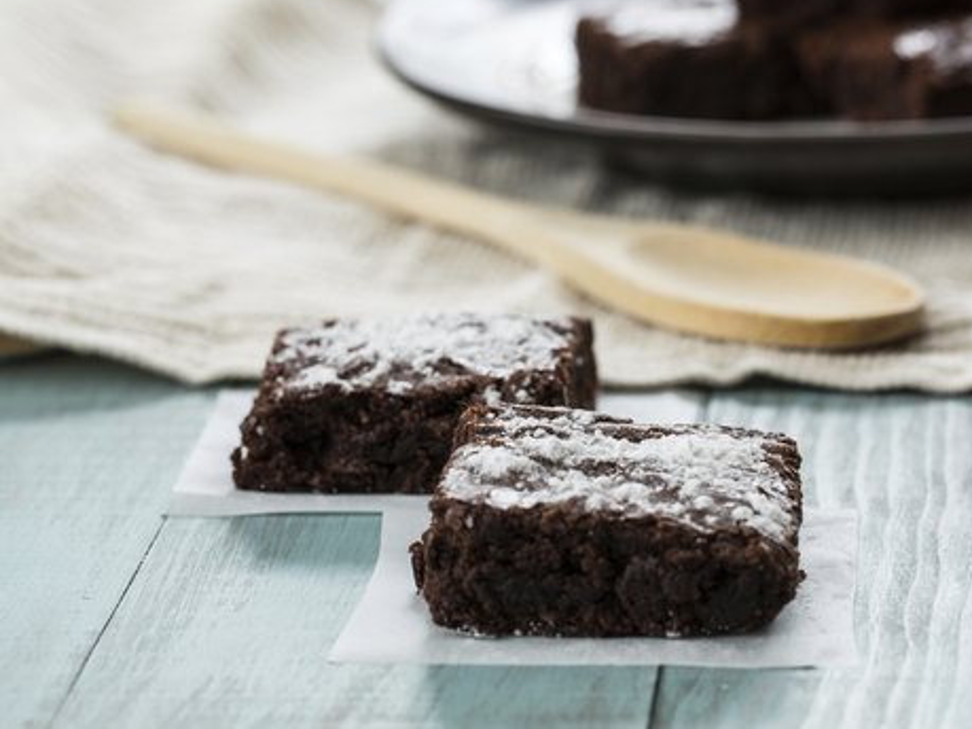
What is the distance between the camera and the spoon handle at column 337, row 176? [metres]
About 0.859 m from the camera.
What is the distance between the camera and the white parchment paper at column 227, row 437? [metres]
About 0.698 m from the camera.
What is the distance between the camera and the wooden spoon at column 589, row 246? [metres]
About 0.788 m from the camera.
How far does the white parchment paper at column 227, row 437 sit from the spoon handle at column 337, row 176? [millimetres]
Looks like 172 mm.
